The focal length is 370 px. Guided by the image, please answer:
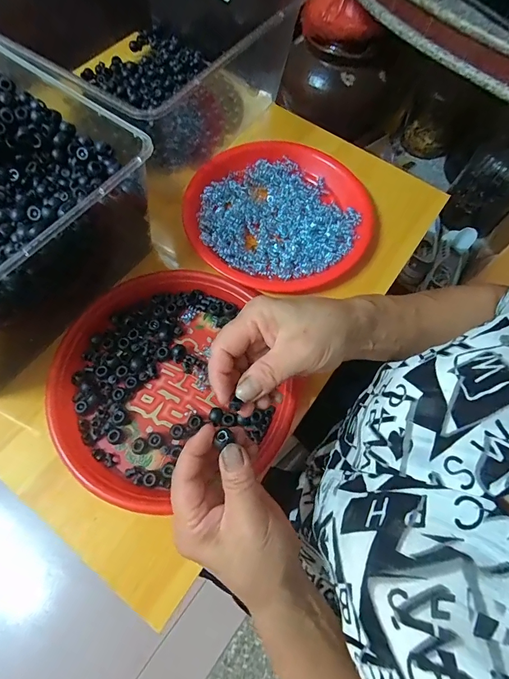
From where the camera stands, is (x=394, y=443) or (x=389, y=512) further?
(x=394, y=443)

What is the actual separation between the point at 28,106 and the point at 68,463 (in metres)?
0.358

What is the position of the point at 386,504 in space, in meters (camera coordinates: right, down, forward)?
(0.077, 0.096, 0.219)

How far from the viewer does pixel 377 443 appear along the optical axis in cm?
25.1

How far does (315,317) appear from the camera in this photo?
0.831 feet

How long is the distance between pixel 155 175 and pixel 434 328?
0.388 meters

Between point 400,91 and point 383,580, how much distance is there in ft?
3.886

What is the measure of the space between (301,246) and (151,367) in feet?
0.738

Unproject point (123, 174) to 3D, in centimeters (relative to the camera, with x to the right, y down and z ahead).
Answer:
(-11.2, -14.1, 30.9)

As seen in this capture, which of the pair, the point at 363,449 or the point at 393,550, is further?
the point at 363,449

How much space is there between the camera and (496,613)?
164 mm

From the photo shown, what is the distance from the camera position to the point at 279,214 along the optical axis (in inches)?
18.20

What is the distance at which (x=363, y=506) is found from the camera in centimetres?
23.4

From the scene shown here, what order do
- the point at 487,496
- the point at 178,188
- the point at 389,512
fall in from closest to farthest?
the point at 487,496
the point at 389,512
the point at 178,188

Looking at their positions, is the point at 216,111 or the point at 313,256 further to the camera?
the point at 216,111

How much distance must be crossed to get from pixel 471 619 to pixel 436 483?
6.1 cm

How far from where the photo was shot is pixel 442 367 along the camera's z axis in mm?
236

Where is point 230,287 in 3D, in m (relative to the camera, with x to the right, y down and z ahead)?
(-0.027, -0.058, 0.407)

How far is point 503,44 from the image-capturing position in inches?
20.40

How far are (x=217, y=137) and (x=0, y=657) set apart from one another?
118.0cm

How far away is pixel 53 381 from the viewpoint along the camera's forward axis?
1.170ft

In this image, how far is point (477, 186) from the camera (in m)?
0.952

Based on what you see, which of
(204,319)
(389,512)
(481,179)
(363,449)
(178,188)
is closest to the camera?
(389,512)
